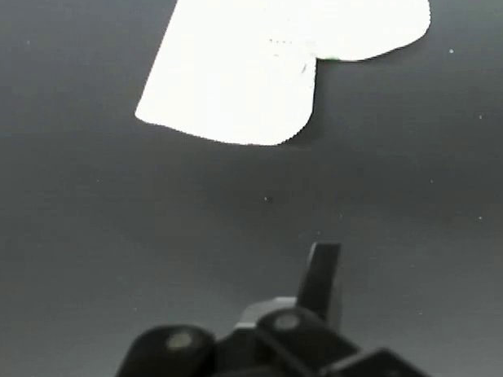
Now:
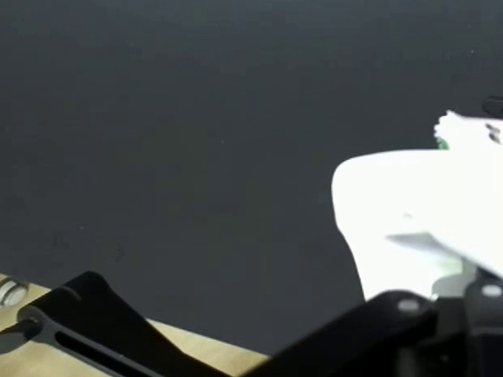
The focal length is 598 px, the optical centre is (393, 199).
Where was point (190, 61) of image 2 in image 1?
[94, 255]
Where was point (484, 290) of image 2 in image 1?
on the gripper
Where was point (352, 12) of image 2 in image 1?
[220, 213]
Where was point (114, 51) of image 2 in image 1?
[26, 253]
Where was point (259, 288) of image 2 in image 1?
out of view
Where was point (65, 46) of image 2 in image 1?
out of view
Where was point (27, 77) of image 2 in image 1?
out of view
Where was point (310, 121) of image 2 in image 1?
[204, 290]
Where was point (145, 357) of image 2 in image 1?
out of view
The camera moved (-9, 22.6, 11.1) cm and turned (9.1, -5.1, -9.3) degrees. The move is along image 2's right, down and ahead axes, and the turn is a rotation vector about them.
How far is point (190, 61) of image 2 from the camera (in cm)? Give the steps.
Match in image 1: (94, 255)
Lens distortion: small
With the camera's turn undone = (94, 255) rotated by (-9.1, 5.1, 9.3) degrees = (140, 304)
Shift in y = 304 - 61 = 243 px
Pixels from centre = 304 - 199 = 105 px
Depth = (focal length × move down - pixels from centre × move ahead) / shift = (598 × 22.6 - 105 × 11.1) / 243 = (13514.8 - 1165.5) / 243 = 12349.3 / 243 = 50.8 cm
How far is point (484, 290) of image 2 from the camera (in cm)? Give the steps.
Match in image 1: it moves with the camera, so can't triangulate
Depth ≈ 12.8 cm
